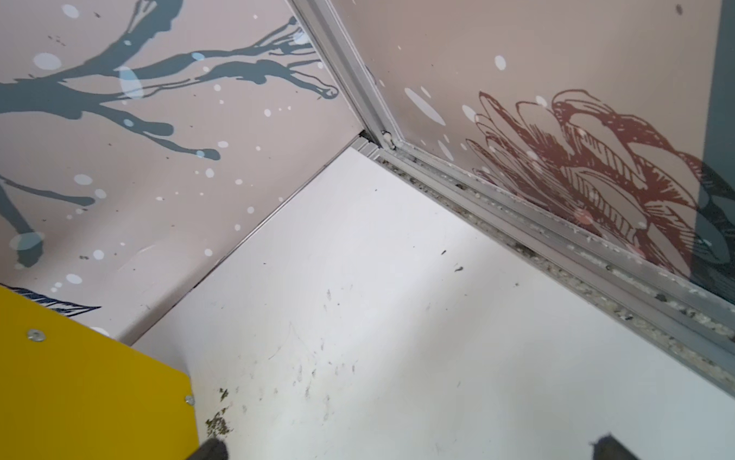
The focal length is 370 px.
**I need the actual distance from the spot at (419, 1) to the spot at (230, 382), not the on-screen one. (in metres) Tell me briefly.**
distance from the spot at (419, 1) to the spot at (230, 382) is roughly 0.353 m

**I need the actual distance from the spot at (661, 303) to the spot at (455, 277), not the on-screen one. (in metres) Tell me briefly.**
distance from the spot at (661, 303) to the spot at (455, 277) is roughly 0.151 m

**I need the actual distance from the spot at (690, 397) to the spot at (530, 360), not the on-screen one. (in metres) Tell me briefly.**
distance from the spot at (690, 397) to the spot at (530, 360) is roughly 0.085 m

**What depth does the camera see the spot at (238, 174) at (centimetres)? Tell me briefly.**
The spot at (238, 174) is at a depth of 52.5 cm.

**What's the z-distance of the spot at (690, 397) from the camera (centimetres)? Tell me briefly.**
In camera coordinates, the spot at (690, 397) has a depth of 17.2 cm.

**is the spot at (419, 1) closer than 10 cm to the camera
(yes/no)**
No.

